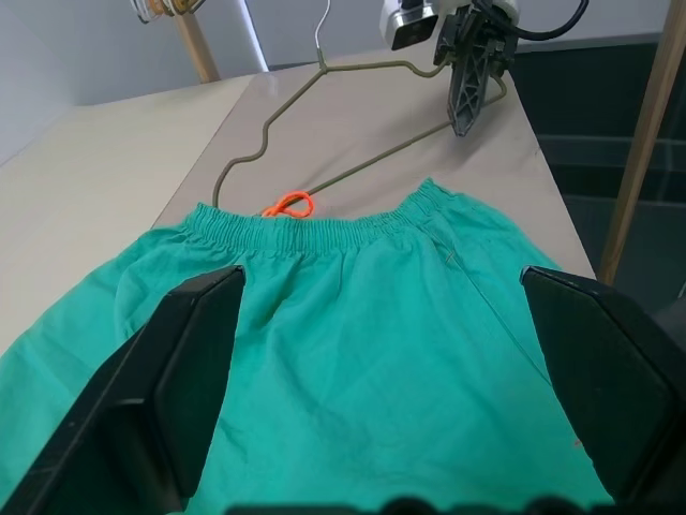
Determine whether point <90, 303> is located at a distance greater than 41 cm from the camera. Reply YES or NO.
NO
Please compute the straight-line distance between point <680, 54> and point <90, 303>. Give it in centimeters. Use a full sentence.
Point <680, 54> and point <90, 303> sit about 79.5 cm from each other.
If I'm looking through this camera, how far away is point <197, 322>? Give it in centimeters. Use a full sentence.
The camera is separated from point <197, 322> by 7.5 cm.
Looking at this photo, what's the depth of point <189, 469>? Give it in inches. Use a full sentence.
Point <189, 469> sits 2.8 in from the camera.
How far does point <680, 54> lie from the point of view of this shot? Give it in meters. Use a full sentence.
The camera sees point <680, 54> at a depth of 0.592 m.
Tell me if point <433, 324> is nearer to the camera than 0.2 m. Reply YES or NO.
NO
